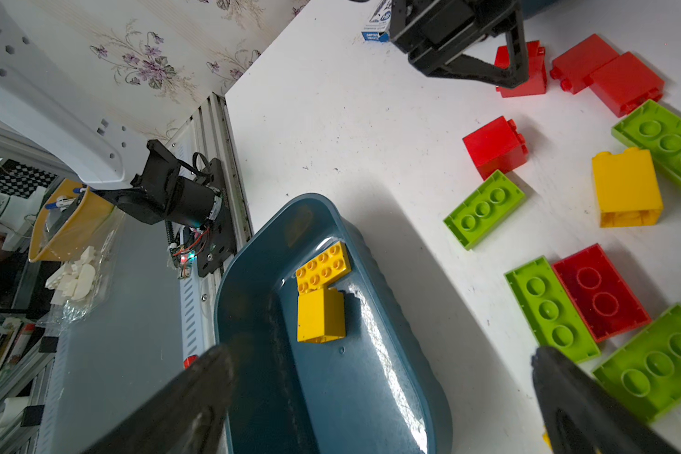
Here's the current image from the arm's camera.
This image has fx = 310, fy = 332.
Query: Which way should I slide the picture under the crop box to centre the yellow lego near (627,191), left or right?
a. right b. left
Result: b
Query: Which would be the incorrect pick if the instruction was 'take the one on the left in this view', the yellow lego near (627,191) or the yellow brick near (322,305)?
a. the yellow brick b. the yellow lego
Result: b
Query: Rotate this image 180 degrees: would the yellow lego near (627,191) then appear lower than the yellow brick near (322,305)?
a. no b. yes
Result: b
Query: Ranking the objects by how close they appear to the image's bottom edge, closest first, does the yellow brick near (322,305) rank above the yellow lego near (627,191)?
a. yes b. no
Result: a
